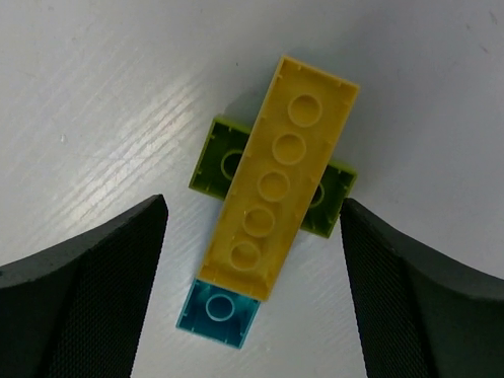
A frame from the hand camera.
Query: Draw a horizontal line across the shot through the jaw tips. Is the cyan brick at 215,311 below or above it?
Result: Below
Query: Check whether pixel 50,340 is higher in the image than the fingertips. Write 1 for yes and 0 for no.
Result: 0
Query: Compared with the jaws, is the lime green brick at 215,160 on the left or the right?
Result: Left
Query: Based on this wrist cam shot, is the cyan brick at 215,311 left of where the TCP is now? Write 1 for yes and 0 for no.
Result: 1
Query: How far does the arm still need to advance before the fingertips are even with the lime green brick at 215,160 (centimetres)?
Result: 1.8 cm
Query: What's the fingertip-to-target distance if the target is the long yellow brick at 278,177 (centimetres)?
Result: 1.9 cm
